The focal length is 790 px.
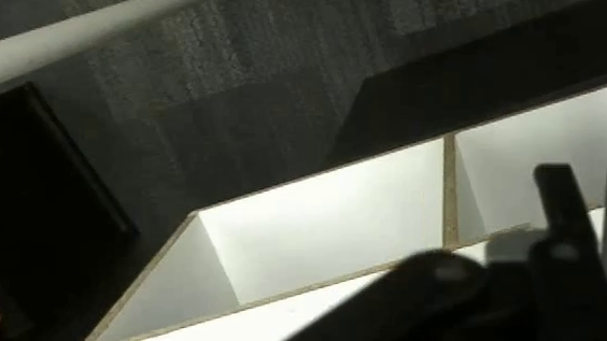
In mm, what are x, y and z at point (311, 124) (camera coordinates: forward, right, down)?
(1380, 17, -79)

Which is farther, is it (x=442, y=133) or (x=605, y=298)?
(x=442, y=133)

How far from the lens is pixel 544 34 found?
3.667 feet

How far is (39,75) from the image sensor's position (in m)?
1.435

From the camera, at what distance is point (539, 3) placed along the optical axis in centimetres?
124.0

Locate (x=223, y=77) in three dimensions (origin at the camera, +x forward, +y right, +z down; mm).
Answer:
(1381, -130, -156)

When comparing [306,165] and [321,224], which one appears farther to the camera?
[306,165]

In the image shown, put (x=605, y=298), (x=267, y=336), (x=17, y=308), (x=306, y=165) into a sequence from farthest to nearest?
1. (x=306, y=165)
2. (x=17, y=308)
3. (x=267, y=336)
4. (x=605, y=298)

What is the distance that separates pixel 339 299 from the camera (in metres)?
0.582

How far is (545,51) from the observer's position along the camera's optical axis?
3.343ft

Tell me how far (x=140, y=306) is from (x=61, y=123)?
79.8 centimetres

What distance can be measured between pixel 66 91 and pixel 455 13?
672 mm

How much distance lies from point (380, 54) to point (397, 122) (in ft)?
1.204

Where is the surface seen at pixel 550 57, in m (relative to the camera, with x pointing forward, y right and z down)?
(0.985, 0.317, -0.147)

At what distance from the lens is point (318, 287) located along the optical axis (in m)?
0.585

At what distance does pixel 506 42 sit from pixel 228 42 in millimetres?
466

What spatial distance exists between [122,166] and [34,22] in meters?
0.273

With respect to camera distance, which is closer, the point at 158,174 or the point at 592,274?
the point at 592,274

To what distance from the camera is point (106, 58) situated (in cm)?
140.5

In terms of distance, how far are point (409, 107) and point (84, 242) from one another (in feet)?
2.072

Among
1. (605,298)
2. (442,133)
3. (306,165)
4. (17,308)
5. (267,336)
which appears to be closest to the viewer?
(605,298)

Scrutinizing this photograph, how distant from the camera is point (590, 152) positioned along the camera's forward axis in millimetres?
819

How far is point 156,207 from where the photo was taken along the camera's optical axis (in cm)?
148.5
